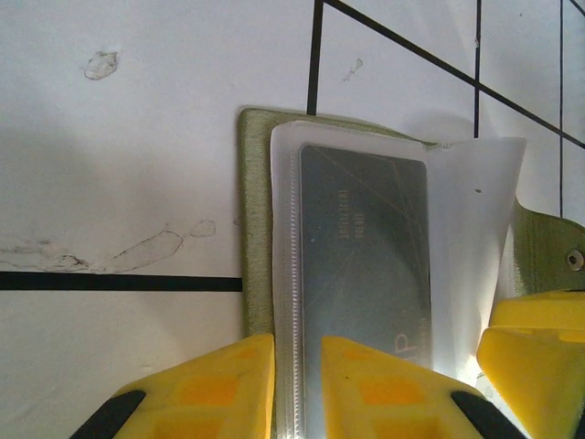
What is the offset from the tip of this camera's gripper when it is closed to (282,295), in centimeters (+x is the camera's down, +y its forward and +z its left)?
(-1.3, 1.0, 0.4)

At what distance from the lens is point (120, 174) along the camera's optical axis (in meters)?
0.09

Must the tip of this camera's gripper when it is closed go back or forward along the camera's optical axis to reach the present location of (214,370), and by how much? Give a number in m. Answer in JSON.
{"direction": "back", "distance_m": 0.022}

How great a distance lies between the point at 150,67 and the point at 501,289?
0.17 metres

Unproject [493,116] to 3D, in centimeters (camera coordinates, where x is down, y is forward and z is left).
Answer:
(-5.4, 18.6, -10.5)

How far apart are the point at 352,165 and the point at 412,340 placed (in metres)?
0.06

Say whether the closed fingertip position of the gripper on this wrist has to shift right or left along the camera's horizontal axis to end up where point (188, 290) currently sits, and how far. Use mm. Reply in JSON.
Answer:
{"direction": "left", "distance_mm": 29}

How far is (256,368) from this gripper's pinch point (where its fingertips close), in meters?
0.02

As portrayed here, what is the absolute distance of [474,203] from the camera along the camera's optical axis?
0.15 m

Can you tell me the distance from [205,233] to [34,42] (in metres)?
0.06

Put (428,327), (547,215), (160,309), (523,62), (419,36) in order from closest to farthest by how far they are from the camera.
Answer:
(160,309), (428,327), (419,36), (547,215), (523,62)

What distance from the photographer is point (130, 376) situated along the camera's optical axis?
8.7 cm

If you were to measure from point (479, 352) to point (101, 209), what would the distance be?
135 millimetres

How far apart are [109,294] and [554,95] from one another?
275mm

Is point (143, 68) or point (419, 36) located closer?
point (143, 68)

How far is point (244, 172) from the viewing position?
0.343 ft

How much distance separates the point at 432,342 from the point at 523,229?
9.8 centimetres

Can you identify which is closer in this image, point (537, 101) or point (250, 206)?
point (250, 206)

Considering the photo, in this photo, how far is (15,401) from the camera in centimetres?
7.5

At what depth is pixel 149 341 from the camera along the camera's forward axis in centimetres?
9.0

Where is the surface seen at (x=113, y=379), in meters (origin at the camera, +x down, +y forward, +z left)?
(0.037, 0.085, 0.042)

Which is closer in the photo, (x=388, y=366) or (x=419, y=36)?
(x=388, y=366)

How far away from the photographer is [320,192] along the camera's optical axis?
0.353ft

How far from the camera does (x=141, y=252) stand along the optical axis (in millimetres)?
90

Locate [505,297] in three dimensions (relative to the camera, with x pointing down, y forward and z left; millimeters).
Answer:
(37, 173, -104)

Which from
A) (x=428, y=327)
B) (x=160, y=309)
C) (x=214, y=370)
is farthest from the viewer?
(x=428, y=327)

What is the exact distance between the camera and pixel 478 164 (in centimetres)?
15.7
